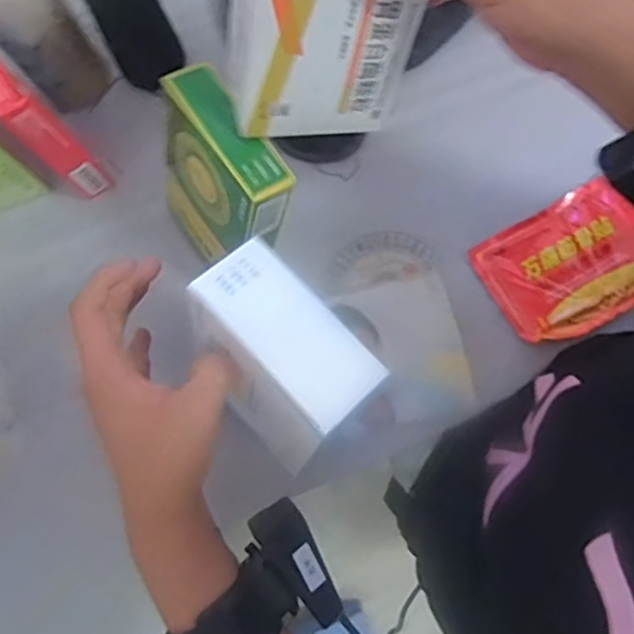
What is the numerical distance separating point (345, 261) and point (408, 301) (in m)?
0.062

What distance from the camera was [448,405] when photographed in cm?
45.3

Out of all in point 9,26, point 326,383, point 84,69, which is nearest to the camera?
point 326,383

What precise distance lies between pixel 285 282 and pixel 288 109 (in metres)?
0.096

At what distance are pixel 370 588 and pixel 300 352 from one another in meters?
1.062

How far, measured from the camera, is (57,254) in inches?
20.79

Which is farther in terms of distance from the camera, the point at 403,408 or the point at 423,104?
the point at 423,104

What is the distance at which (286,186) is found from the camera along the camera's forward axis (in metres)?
0.365

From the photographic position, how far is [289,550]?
0.376 meters

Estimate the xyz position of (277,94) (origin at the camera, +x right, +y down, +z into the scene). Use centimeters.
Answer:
(-2.1, -11.9, 34.4)

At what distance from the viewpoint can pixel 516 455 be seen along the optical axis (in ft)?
1.264

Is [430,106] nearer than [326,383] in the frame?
No

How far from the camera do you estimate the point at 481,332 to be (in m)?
0.463

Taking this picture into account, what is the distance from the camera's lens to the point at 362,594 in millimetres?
1256

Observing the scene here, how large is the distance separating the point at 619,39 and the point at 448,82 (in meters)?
0.220

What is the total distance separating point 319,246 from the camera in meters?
0.500

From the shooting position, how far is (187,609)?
345mm

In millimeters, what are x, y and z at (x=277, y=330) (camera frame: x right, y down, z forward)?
(-20, 7, 337)

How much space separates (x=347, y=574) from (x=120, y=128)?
100.9cm

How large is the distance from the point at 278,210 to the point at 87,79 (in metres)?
0.227

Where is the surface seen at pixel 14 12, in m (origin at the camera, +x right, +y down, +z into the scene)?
(-0.200, -0.201, 0.426)

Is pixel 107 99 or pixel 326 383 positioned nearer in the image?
pixel 326 383

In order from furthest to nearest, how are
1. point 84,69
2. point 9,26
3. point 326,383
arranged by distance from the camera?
point 84,69 → point 9,26 → point 326,383
